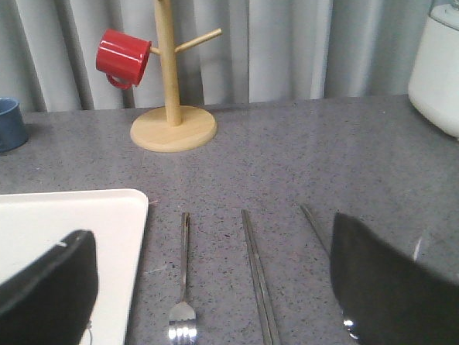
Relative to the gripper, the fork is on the left.
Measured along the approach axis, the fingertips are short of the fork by 16.6 centimetres.
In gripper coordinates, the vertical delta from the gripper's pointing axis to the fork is 20.0 centimetres down.
